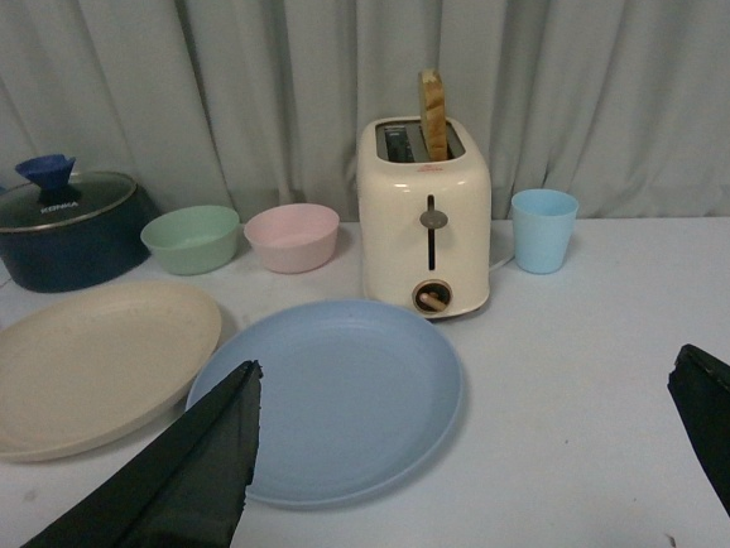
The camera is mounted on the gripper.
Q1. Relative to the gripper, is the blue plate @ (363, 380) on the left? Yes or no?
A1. yes

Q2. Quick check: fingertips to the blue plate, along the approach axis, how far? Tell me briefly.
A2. 26.1 centimetres.

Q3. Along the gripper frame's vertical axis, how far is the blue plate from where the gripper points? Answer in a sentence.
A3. It's 26.1 centimetres down.

